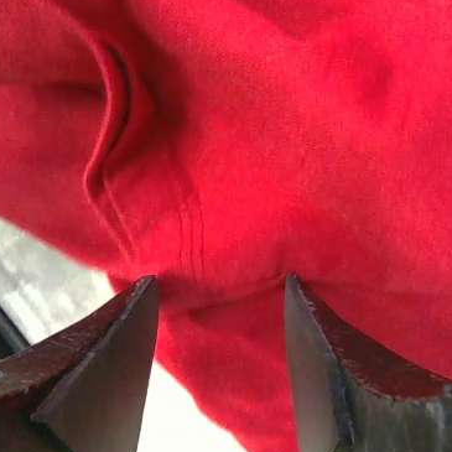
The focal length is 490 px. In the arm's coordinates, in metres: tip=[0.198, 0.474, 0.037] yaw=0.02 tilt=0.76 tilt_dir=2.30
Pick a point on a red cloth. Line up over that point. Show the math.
Red cloth: at (379, 115)
Where the gripper would land: (219, 288)
Gap right in the image ≈ 0.044 m
Gap up in the image ≈ 0.054 m
Image right, in the arm's axes = (cos(yaw), sin(yaw)) = (cos(0.02), sin(0.02)) = (1.000, 0.020)
Image up, in the arm's axes = (-sin(yaw), cos(yaw)) = (-0.020, 1.000)
Move = gap right × image right + gap up × image up = 0.044 × (1.000, 0.020) + 0.054 × (-0.020, 1.000) = (0.043, 0.055) m
Target = tip + move = (0.198, 0.474) + (0.043, 0.055) = (0.241, 0.529) m
Distance to move = √(0.043² + 0.055²) = 0.070 m
Lined up to begin with (within 0.02 m)? 0.070 ≥ 0.02, so no
